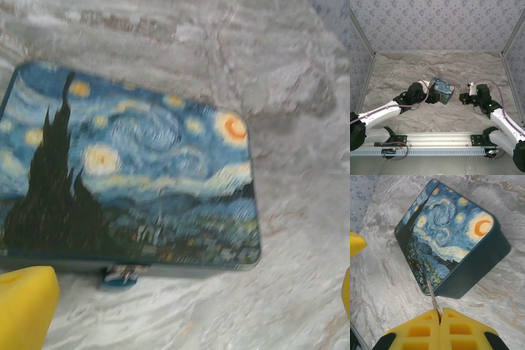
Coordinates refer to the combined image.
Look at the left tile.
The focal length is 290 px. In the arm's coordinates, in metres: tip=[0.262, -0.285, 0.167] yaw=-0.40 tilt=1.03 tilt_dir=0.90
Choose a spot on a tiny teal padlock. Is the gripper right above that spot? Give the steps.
Tiny teal padlock: at (121, 276)
Spot straight below the gripper: (119, 315)
Gap right in the picture ≈ -0.009 m
Gap up in the picture ≈ 0.020 m
Picture right, in the arm's axes = (cos(yaw), sin(yaw)) = (cos(-0.40), sin(-0.40)) = (0.921, -0.389)
Picture up, in the arm's axes = (-sin(yaw), cos(yaw)) = (0.389, 0.921)
Move = gap right × picture right + gap up × picture up = -0.009 × (0.921, -0.389) + 0.020 × (0.389, 0.921) = (-0.001, 0.022) m
Goal = tip + move = (0.262, -0.285) + (-0.001, 0.022) = (0.261, -0.263) m
Length of the move = √((-0.001)² + 0.022²) = 0.022 m
Lined up (within 0.02 m)? 0.022 ≥ 0.02, so no
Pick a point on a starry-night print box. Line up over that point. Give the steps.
Starry-night print box: at (127, 159)
Spot straight below the gripper: (119, 315)
Gap right in the picture ≈ -0.020 m, ignoring height (the point only appears right of the landing spot because of the viewpoint)
Gap up in the picture ≈ 0.085 m
Picture right, in the arm's axes = (cos(yaw), sin(yaw)) = (cos(-0.40), sin(-0.40)) = (0.921, -0.389)
Picture up, in the arm's axes = (-sin(yaw), cos(yaw)) = (0.389, 0.921)
Move = gap right × picture right + gap up × picture up = -0.020 × (0.921, -0.389) + 0.085 × (0.389, 0.921) = (0.015, 0.086) m
Goal = tip + move = (0.262, -0.285) + (0.015, 0.086) = (0.277, -0.199) m
Length of the move = √(0.015² + 0.086²) = 0.087 m
Lined up to begin with (within 0.02 m)? 0.087 ≥ 0.02, so no
